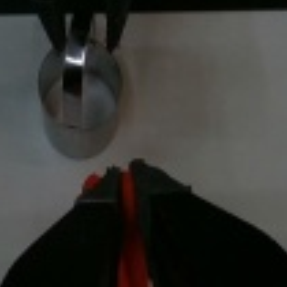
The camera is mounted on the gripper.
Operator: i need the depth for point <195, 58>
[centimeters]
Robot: 33.1 cm
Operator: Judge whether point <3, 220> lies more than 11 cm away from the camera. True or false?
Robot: true
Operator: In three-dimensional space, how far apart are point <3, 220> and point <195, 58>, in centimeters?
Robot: 16.6 cm
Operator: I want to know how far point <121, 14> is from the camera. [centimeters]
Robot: 23.3 cm
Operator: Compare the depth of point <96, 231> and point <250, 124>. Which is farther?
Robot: point <250, 124>
